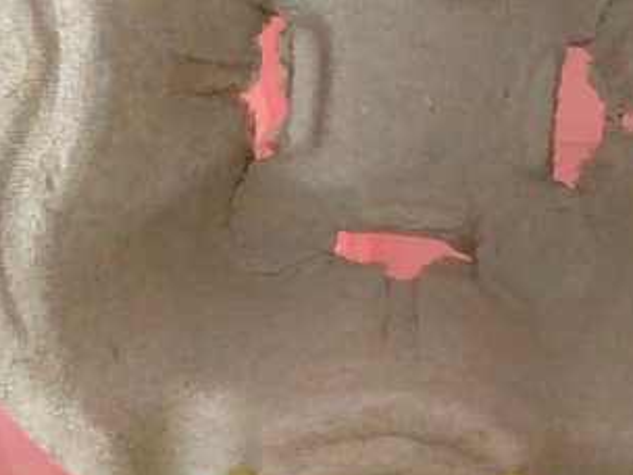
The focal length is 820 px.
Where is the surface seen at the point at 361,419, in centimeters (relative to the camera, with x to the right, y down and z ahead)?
(0.5, 2.0, 9.1)

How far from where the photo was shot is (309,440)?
0.092 meters

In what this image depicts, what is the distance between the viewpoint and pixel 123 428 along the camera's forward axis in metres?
0.095

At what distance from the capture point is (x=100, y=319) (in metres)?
0.097

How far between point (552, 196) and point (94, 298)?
61 mm

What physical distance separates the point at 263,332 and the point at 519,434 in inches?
1.34

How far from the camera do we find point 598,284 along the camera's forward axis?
10.7 centimetres

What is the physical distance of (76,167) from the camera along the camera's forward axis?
0.090 metres

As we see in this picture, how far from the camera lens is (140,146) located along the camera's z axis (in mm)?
97

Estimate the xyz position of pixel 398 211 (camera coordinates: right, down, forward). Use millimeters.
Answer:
(12, -4, 113)

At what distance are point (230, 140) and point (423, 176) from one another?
0.087 ft

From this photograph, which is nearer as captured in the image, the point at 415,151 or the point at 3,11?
the point at 3,11

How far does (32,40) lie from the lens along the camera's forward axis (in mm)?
86

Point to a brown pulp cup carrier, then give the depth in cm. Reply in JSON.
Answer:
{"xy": [438, 148], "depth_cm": 11.0}

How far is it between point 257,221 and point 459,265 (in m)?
0.029

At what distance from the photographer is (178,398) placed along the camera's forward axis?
0.320 feet
